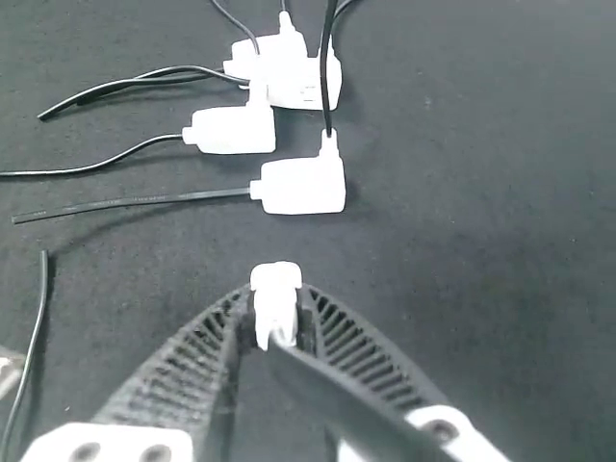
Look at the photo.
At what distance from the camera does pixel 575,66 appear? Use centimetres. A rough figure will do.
29cm, roughly.

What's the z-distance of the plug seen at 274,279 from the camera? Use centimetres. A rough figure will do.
Around 13cm.

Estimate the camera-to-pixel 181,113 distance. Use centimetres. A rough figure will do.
Depth: 28cm.

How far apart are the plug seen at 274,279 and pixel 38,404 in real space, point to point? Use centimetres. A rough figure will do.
Around 17cm.

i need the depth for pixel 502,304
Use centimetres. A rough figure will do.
About 24cm from the camera.

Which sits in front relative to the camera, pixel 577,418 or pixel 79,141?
I'd say pixel 577,418.

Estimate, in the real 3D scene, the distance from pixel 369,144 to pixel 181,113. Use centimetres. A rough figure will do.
I get 12cm.

